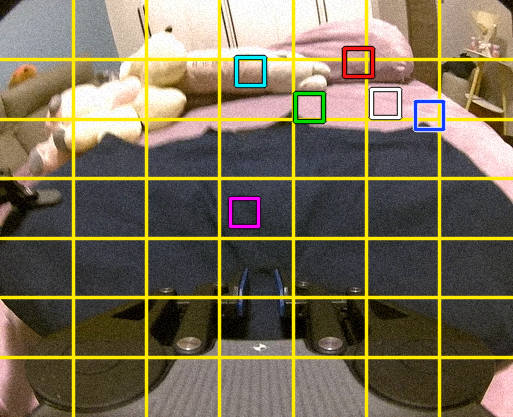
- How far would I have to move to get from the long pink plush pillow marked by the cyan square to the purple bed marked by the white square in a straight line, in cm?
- 37.5 centimeters
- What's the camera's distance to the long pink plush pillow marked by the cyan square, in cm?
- 58.7 centimeters
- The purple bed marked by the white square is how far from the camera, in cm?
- 47.1 centimeters
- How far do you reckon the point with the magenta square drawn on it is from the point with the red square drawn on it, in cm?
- 72.7 centimeters
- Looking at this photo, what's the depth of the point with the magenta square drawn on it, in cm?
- 15.9 centimeters
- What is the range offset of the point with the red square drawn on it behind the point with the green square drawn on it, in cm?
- 9.2 centimeters
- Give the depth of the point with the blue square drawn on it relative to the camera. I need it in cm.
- 39.8 centimeters
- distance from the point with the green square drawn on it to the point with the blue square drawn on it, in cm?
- 28.5 centimeters
